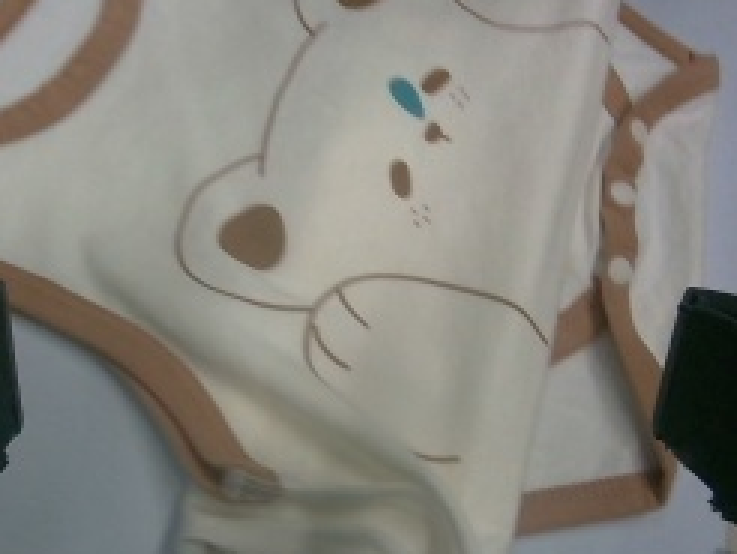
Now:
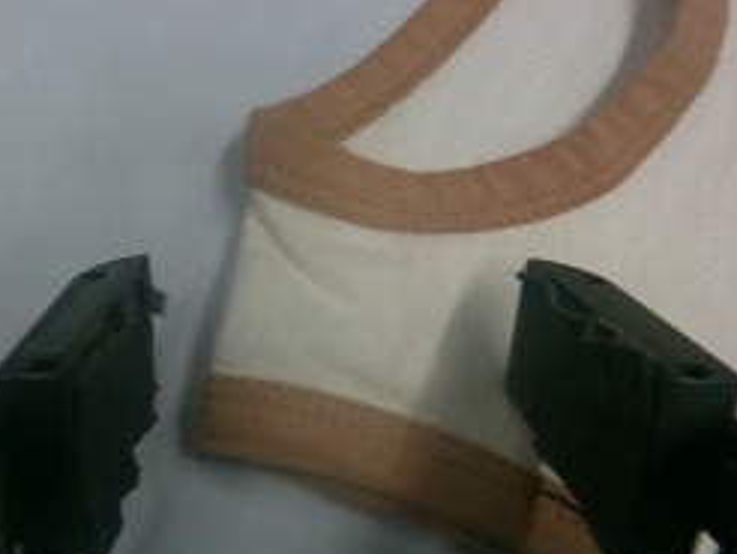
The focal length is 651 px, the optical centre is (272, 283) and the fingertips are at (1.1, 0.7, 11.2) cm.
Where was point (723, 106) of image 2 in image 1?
[133, 67]
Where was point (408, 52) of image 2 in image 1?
out of view
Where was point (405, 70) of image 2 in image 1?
out of view
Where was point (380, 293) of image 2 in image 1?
out of view
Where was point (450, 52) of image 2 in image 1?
out of view
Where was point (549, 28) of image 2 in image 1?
[40, 37]
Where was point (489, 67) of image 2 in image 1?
[3, 61]
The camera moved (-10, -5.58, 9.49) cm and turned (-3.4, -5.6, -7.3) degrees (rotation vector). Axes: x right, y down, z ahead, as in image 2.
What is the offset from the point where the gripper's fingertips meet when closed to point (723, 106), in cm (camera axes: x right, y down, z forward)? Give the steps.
Same point in image 1: (133, 67)
Lens distortion: small
Corrected for the turn = (133, 67) rotated by (3.4, 5.6, 7.3) degrees = (227, 14)
Disparity in x = 227 - 723 = -496 px
Pixels from centre = 227 - 272 = -45 px
Depth = (focal length * move right - pixels from centre * move ahead) / disparity = (651 * (-10) - (-45) * 9.49) / (-496) = (-6510 - (-427.05)) / (-496) = -6082.95 / (-496) = 12.3 cm
Right of the camera = (x - centre x) * depth / focal length = (723 - 272) * 12.3 / 651 = 8.5 cm
Down from the camera = (y - centre y) * depth / focal length = (106 - 283) * 12.3 / 651 = -3.3 cm
Offset = (right, down, depth) - fingertips = (8.5, -3.3, 12.3) - (1.1, 0.7, 11.2) = (7.4, -4.0, 1.1) cm
Between the fingers? no
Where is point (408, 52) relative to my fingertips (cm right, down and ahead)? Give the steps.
Same point in image 1: out of view, so can't triangulate
Depth ~ 12.6 cm
Right of the camera = (x - centre x) * depth / focal length = (408 - 272) * 12.6 / 651 = 2.6 cm
Down from the camera = (y - centre y) * depth / focal length = (52 - 283) * 12.6 / 651 = -4.5 cm
Offset = (right, down, depth) - fingertips = (2.6, -4.5, 12.6) - (1.1, 0.7, 11.2) = (1.5, -5.2, 1.4) cm
Between the fingers? no
